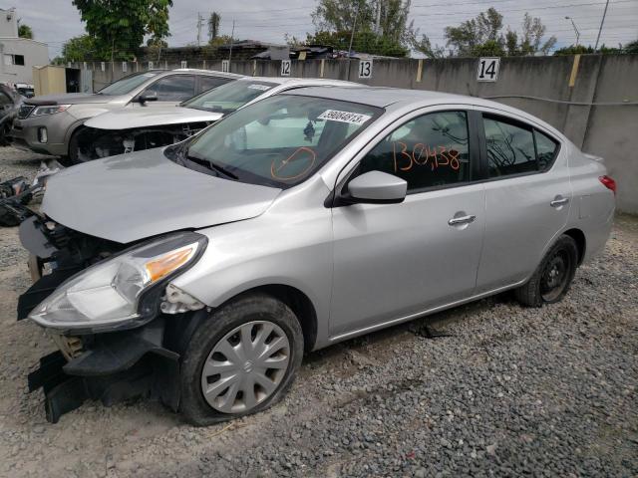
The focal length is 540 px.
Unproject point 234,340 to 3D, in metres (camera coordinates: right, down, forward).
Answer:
(-0.42, 0.50, 2.68)

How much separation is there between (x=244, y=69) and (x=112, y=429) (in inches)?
596

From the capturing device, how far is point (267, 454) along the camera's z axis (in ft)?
8.51

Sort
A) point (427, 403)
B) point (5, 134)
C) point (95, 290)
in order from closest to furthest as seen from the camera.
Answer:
point (95, 290)
point (427, 403)
point (5, 134)

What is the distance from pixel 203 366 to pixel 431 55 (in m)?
33.4

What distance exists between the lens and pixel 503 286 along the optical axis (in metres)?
4.09

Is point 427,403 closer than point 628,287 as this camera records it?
Yes

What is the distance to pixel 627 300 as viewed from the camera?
498cm

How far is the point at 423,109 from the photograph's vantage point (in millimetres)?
3418

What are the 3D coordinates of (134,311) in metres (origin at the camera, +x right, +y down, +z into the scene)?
(-0.81, 0.32, 2.35)

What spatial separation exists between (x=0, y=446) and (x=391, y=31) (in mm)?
43867

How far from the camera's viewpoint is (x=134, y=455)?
8.26 ft

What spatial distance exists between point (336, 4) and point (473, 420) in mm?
48508

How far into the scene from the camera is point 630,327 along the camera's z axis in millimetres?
4418

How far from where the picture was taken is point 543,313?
4.52m

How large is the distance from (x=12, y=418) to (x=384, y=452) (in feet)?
6.16

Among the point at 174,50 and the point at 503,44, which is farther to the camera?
the point at 503,44

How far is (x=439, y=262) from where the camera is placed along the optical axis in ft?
11.2

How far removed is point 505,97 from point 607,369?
7111 mm

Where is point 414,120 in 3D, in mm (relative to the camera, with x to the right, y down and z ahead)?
(596, -740, 3363)

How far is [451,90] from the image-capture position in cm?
1064

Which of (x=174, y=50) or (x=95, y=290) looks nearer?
(x=95, y=290)

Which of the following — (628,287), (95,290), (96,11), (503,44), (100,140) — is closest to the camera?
(95,290)
